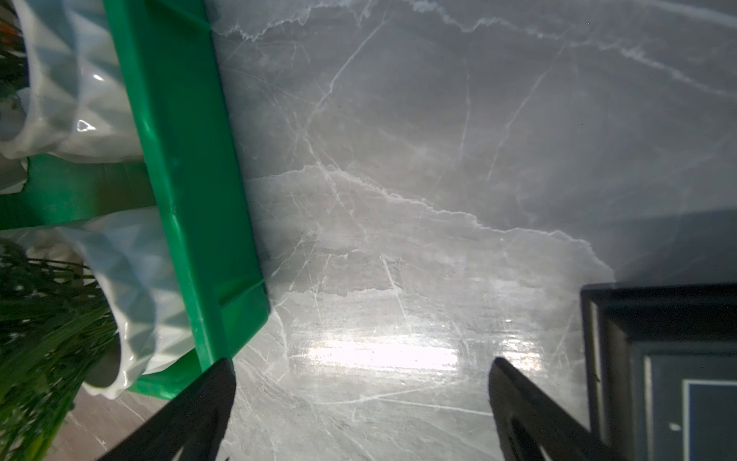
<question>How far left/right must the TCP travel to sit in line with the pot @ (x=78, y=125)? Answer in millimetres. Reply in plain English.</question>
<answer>The left/right displacement of the pot @ (x=78, y=125) relative to the tool tip is 131 mm to the left.</answer>
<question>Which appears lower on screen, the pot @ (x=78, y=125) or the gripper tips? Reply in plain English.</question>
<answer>In the image, the gripper tips appear lower than the pot @ (x=78, y=125).</answer>
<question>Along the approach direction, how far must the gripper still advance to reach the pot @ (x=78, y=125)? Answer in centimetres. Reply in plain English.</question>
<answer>The remaining forward travel before the fingers are even with the pot @ (x=78, y=125) is 6.1 cm.</answer>
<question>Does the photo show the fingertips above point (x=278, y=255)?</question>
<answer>No.</answer>
